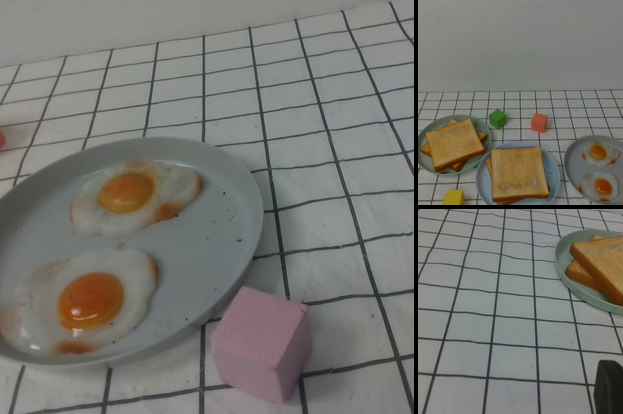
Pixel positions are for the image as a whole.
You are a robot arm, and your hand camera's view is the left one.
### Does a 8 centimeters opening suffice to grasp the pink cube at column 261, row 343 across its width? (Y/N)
Y

